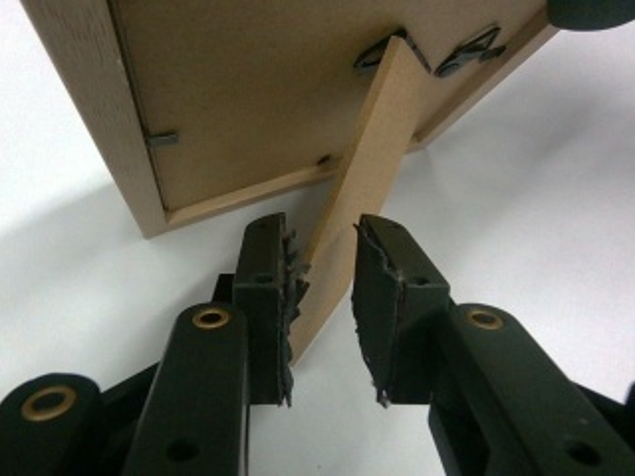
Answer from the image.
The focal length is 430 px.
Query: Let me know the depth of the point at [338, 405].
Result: About 12.9 cm.
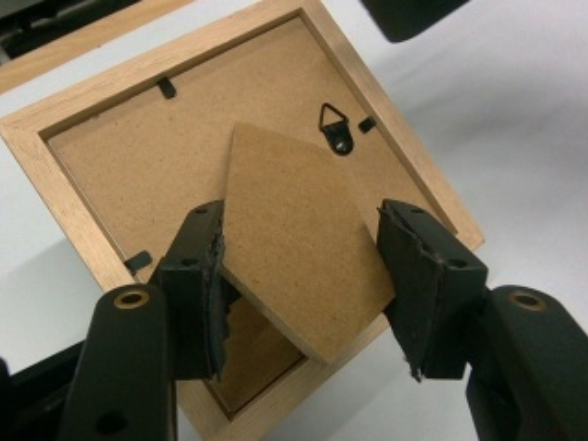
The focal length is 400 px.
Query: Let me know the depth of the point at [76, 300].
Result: About 17.5 cm.
